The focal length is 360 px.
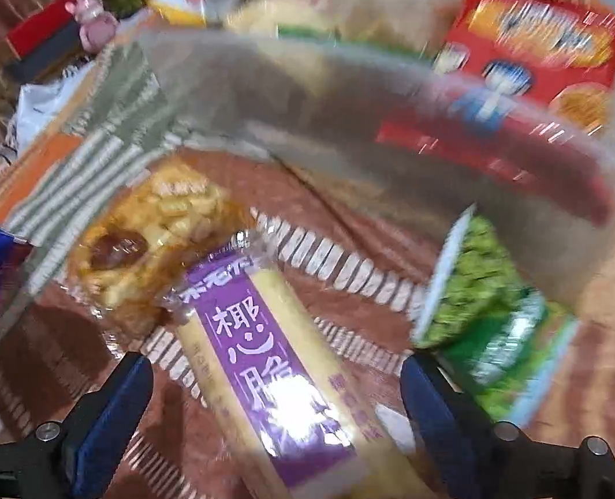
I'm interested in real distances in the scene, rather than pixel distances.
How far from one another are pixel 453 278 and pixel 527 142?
0.047 metres

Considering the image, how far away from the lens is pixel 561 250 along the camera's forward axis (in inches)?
4.11

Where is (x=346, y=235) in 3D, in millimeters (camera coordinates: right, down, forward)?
(16, -6, 144)

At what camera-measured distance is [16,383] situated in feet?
0.396

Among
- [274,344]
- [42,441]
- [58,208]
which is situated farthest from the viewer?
[58,208]

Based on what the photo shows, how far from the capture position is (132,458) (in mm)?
103

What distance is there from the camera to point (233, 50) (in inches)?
5.08

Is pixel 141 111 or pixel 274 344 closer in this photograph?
pixel 274 344

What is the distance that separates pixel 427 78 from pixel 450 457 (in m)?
0.100

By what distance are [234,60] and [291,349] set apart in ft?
0.384

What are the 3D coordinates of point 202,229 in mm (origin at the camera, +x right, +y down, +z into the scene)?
(-38, -7, 125)

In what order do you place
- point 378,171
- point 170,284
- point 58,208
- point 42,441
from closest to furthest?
point 42,441
point 170,284
point 378,171
point 58,208

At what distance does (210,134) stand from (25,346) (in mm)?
157

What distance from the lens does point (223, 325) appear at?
10.4 cm

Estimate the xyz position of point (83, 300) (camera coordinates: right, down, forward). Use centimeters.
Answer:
(-10.3, 2.3, 14.1)

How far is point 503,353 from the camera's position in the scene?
93 millimetres

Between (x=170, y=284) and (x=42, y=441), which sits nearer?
(x=42, y=441)

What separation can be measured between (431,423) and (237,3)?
0.640ft

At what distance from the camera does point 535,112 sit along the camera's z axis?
0.251ft

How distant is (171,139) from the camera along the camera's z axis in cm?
20.6

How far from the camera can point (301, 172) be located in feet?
0.536

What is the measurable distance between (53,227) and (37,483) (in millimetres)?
174

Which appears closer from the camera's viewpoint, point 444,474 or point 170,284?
point 444,474
